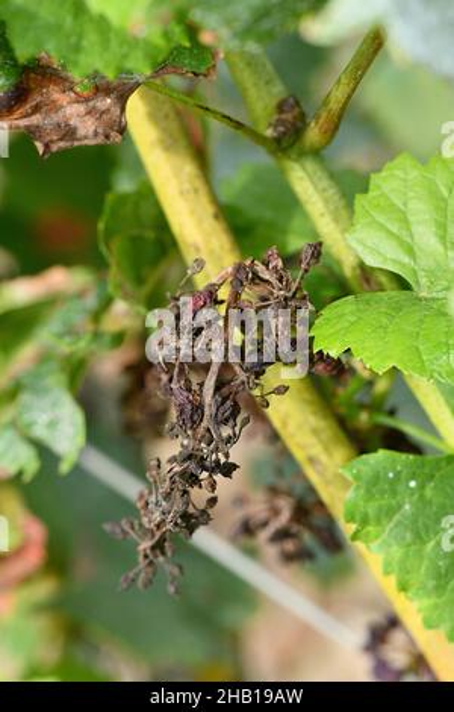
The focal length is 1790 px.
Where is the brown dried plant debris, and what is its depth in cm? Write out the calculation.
Pixel: (206, 412)
Endpoints: (139, 585), (273, 249)
Apparent size = sqrt((273 - 139)^2 + (585 - 249)^2) = 362 px
True size: about 10.5 cm
Distance from the camera = focal length * true size / apparent size = 1790 * 10.5 / 362 = 51.9 cm
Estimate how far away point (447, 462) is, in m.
0.551
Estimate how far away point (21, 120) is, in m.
0.519
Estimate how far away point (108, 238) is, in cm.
64.0
